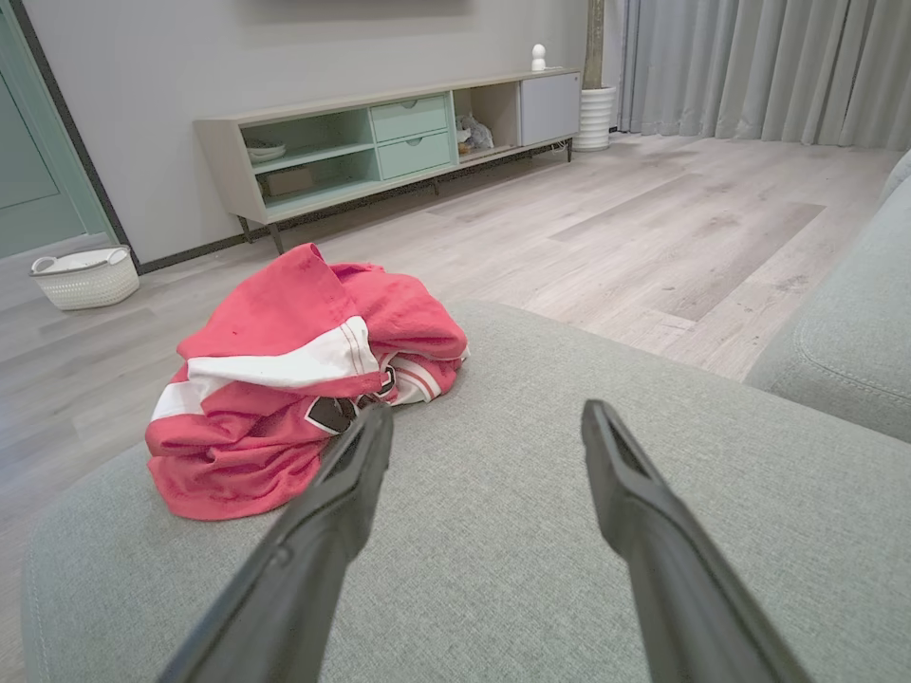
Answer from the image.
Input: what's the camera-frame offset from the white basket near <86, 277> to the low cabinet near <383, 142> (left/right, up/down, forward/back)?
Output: Right: 37.1in / up: 26.5in / forward: 17.1in
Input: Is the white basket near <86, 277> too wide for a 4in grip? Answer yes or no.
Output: Yes
